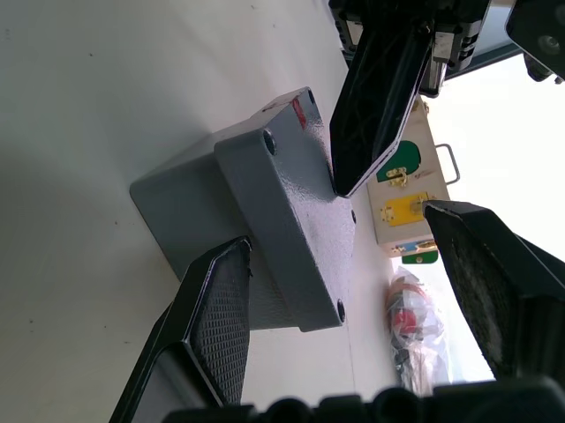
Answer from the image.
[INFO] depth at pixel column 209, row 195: 4.2 inches
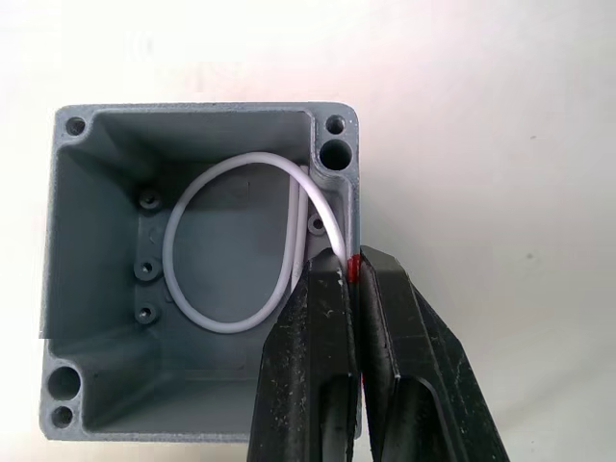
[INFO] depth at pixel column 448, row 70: 5.3 inches
